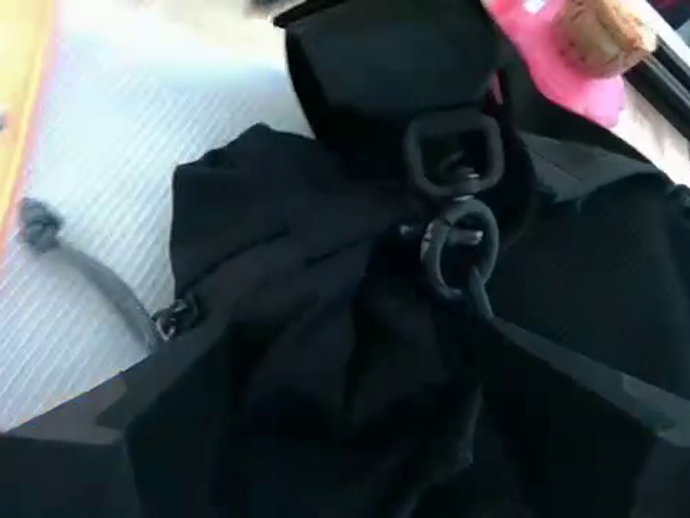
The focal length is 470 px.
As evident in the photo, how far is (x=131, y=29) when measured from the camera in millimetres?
175

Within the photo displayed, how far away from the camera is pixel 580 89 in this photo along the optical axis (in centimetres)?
31.6

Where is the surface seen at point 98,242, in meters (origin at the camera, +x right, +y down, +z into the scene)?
(-0.079, -0.005, 0.145)

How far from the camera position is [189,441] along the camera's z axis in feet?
0.241

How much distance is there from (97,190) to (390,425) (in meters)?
0.118

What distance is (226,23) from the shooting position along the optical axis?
201 mm

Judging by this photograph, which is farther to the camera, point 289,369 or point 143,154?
point 143,154

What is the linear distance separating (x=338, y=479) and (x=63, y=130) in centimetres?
13.8

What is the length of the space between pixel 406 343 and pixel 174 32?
15.8 cm

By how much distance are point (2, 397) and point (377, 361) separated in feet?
0.329

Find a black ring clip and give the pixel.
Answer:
[456, 236]

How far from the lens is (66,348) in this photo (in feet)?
0.427

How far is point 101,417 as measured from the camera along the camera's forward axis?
0.058m

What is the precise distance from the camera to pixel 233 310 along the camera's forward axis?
0.370ft

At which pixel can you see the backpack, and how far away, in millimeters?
(334, 331), 111 millimeters

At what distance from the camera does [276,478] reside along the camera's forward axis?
0.111 metres

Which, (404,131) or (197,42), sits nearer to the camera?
(404,131)

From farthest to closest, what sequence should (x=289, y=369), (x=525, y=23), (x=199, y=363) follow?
(x=525, y=23), (x=289, y=369), (x=199, y=363)

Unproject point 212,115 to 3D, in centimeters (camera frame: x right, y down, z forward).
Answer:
(-5.3, -5.7, 18.2)

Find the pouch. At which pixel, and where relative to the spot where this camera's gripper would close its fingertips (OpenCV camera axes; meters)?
(3,158), offset (-0.109, -0.050, 0.026)
